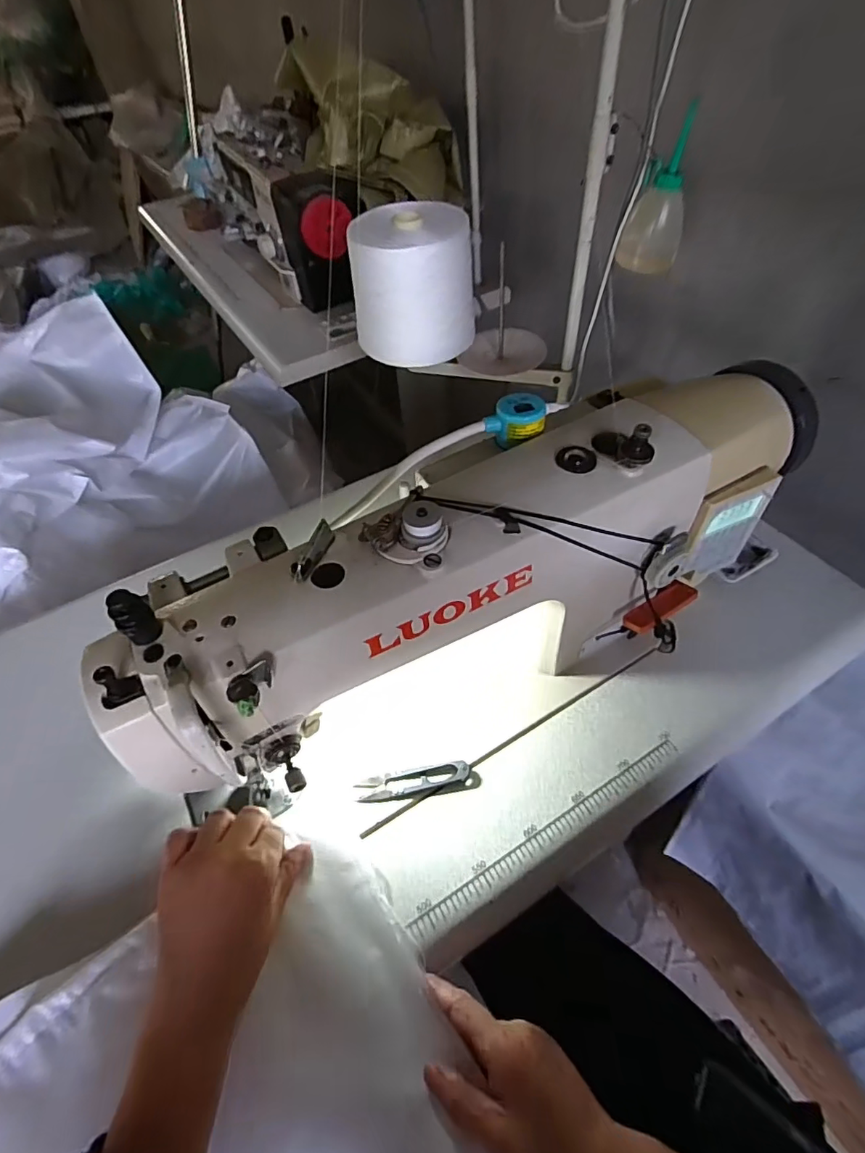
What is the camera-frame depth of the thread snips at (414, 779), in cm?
45.2
